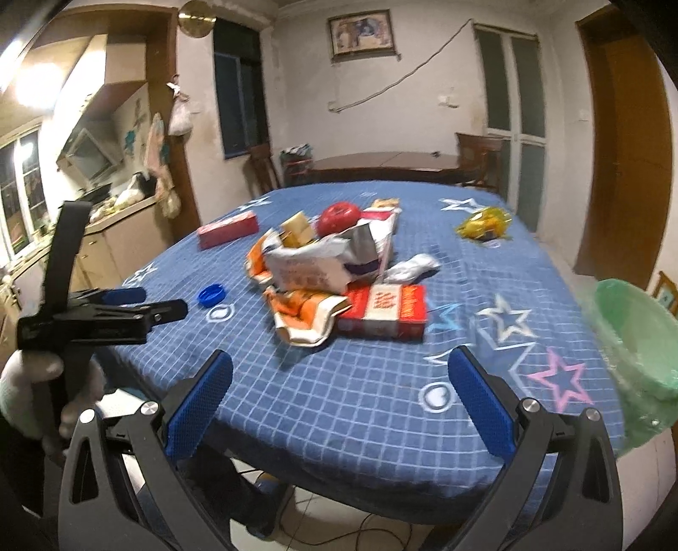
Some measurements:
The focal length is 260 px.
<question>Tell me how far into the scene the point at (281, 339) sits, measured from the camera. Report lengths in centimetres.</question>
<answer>24.8</answer>
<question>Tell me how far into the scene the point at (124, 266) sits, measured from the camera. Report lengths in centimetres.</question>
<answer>118.8</answer>
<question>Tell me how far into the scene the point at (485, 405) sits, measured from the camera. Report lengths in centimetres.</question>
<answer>7.1</answer>
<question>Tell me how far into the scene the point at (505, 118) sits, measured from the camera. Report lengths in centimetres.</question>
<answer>160.6</answer>
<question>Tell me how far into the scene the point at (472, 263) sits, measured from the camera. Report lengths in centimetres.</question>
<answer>31.9</answer>
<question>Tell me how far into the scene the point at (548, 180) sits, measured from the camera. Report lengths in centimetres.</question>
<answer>167.5</answer>
